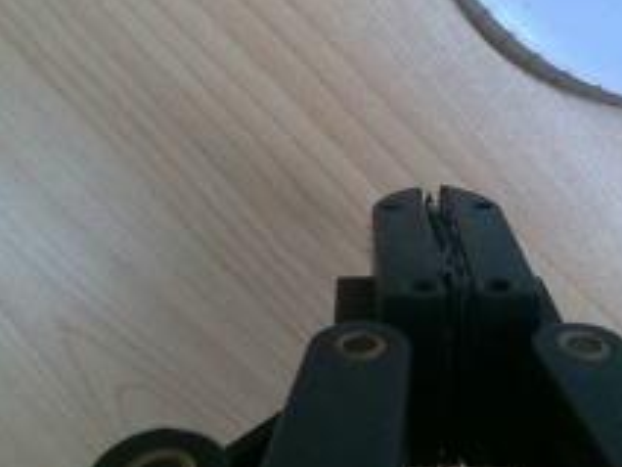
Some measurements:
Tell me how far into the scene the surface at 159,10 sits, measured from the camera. 21.1 centimeters
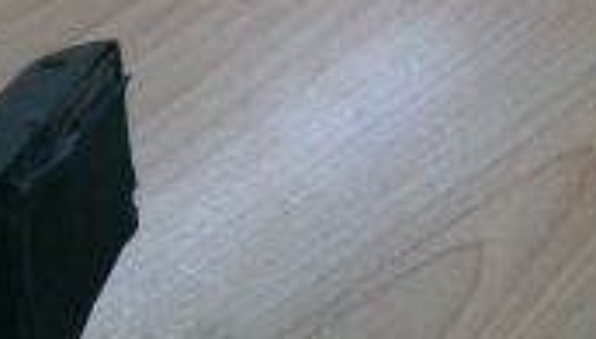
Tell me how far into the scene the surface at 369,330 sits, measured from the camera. 16.0 centimeters
